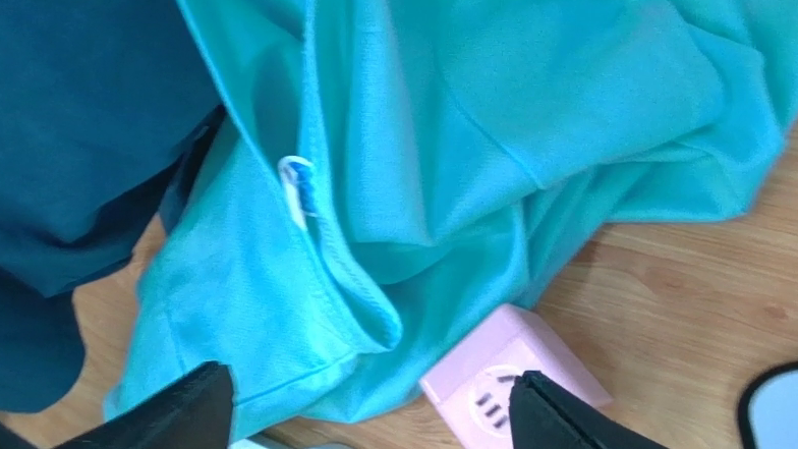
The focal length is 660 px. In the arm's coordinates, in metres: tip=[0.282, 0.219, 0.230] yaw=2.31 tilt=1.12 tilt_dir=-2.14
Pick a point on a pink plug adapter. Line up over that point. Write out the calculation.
Pink plug adapter: pixel (513, 345)
Spot straight below the gripper: (579, 400)
Error right in the picture: about -0.015 m
Error up in the picture: about 0.024 m
Picture right, in the arm's axes = (cos(yaw), sin(yaw)) = (cos(2.31), sin(2.31)) = (-0.674, 0.739)
Picture up, in the arm's axes = (-sin(yaw), cos(yaw)) = (-0.739, -0.674)
Move = error right * picture right + error up * picture up = -0.015 * (-0.674, 0.739) + 0.024 * (-0.739, -0.674) = (-0.008, -0.027) m
Target = tip + move = (0.282, 0.219) + (-0.008, -0.027) = (0.274, 0.192) m
Distance to move = sqrt((-0.008)^2 + (-0.027)^2) = 0.028 m
Already lined up (within 0.02 m)? 0.028 >= 0.02, so no
